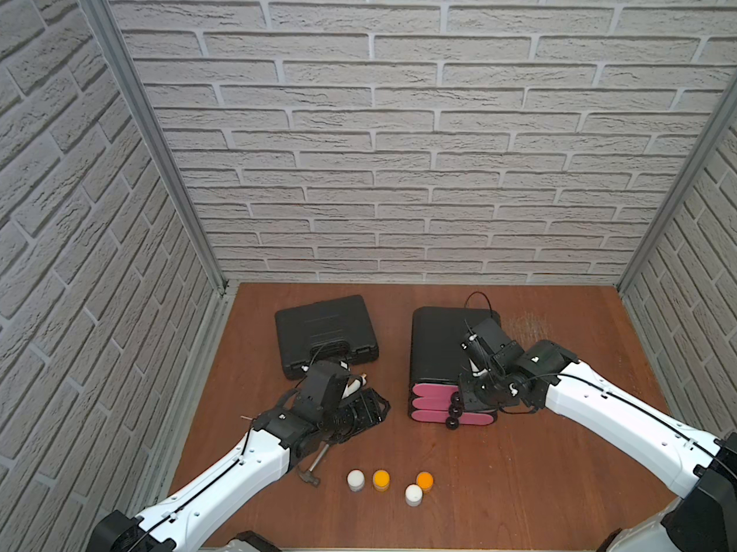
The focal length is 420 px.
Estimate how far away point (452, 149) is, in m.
0.95
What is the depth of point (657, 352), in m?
1.11
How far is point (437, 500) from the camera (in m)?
0.86
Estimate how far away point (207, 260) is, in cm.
116.7
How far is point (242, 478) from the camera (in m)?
0.51
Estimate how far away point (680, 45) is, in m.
0.79
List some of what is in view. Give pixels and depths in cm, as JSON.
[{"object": "orange paint can", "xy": [424, 479], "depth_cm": 85.6}, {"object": "black plastic tool case", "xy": [346, 323], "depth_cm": 107.6}, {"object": "yellow paint can", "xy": [381, 481], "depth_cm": 84.5}]
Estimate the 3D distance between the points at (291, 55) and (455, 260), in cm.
63.3
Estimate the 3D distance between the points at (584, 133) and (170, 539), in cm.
102.8
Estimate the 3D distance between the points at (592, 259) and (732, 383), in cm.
47.2
